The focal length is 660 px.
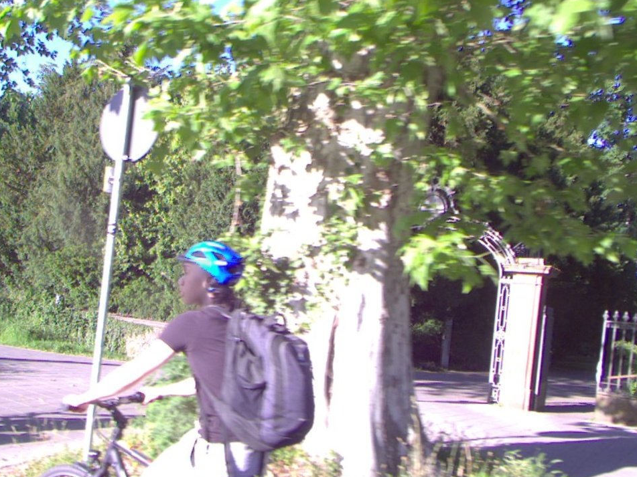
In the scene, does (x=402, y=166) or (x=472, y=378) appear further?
(x=472, y=378)

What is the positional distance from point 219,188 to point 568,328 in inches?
1044

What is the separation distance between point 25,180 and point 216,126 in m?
44.1

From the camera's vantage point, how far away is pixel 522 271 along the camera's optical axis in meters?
15.2

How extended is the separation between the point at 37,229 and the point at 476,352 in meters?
22.4

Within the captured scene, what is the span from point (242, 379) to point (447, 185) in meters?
2.70

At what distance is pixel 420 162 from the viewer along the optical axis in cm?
495

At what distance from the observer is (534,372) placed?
15042 mm

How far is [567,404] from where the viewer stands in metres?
18.3

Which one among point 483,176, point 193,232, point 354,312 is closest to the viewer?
point 354,312

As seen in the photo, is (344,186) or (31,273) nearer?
(344,186)

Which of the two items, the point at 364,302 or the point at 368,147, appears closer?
the point at 368,147

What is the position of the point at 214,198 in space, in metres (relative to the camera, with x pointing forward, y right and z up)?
(23.06, -3.68, 1.35)

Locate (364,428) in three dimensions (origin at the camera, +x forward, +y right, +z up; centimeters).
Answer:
(458, 32, -127)

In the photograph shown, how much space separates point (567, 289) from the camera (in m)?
34.0

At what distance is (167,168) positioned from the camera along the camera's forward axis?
5676mm

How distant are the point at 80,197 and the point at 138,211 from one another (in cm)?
294

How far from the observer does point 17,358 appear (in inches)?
463

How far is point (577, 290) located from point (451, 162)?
108 ft

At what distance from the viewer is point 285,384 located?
2277 millimetres

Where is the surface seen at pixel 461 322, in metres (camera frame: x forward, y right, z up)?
(28.36, 5.85, -3.41)

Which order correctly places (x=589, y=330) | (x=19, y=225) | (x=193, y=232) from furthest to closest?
1. (x=589, y=330)
2. (x=19, y=225)
3. (x=193, y=232)

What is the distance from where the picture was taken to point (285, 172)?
5170mm
